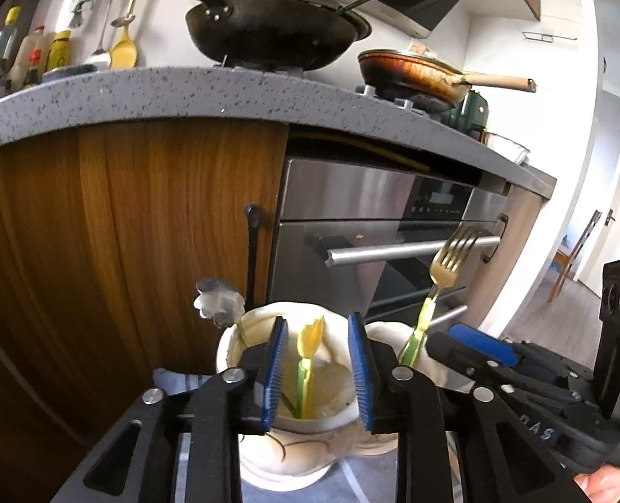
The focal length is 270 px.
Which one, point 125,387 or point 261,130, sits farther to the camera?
point 125,387

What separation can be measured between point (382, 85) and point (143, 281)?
66.0 cm

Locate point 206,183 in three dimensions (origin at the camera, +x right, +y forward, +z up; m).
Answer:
(-0.103, 0.250, 0.067)

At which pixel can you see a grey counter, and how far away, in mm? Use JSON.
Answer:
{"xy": [188, 98], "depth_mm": 177}

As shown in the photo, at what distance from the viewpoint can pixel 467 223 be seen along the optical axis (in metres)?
0.51

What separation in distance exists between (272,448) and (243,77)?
0.26 metres

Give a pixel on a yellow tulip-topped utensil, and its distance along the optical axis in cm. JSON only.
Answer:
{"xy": [309, 362], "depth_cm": 14.9}

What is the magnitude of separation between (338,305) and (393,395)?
0.38 m

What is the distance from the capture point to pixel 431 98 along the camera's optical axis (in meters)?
0.54

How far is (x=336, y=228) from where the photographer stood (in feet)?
1.17

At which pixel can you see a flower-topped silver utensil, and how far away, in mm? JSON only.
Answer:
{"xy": [218, 303], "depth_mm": 129}

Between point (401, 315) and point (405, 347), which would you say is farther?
point (401, 315)

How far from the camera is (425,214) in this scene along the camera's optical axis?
0.43 meters

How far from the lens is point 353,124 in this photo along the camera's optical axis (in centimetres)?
25.5

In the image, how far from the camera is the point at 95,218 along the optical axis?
0.681ft

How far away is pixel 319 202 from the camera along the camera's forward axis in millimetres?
324

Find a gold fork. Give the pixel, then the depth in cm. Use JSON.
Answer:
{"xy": [446, 257], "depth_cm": 21.7}

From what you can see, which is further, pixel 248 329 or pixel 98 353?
pixel 98 353

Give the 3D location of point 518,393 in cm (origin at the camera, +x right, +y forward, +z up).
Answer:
(9.3, 8.2, -6.4)

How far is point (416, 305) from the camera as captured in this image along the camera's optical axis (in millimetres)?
586

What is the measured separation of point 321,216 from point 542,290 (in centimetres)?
243.8

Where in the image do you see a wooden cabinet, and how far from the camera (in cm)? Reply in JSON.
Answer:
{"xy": [143, 230], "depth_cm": 24.1}
